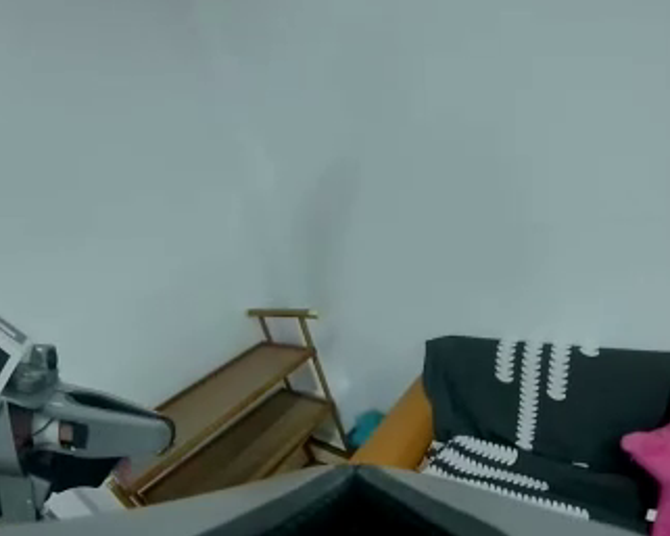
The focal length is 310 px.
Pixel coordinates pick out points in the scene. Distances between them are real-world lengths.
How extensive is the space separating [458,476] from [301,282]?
83.1 cm

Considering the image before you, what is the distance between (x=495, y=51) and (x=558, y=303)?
0.58 m

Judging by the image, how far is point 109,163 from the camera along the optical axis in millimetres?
880

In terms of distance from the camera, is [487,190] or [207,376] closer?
[487,190]

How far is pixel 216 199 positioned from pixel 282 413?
32.43 inches

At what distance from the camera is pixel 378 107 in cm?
78.3

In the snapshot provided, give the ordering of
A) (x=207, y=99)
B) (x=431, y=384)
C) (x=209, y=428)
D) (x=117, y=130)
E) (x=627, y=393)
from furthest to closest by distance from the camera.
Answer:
(x=207, y=99), (x=117, y=130), (x=431, y=384), (x=209, y=428), (x=627, y=393)

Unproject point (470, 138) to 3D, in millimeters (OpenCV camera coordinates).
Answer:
(301, -301, 666)

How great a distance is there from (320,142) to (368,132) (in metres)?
0.17

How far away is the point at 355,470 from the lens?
92 mm

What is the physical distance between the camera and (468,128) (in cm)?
66.1

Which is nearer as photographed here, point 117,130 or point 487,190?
point 487,190

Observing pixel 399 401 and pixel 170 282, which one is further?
pixel 170 282

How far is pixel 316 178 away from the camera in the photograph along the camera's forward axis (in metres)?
0.99

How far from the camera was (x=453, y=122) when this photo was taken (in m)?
0.68

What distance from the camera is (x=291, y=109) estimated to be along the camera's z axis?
0.96 meters

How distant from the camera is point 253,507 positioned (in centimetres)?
6.5

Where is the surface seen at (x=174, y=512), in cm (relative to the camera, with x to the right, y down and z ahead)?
(-4.1, 5.8, 6.0)

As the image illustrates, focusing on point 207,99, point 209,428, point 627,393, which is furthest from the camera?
point 207,99

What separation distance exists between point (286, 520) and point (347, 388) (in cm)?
122.8

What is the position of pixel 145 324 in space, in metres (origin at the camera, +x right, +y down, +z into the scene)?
(-0.609, 0.166, 0.926)

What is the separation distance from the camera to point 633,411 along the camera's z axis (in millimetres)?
482

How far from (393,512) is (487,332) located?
814 millimetres
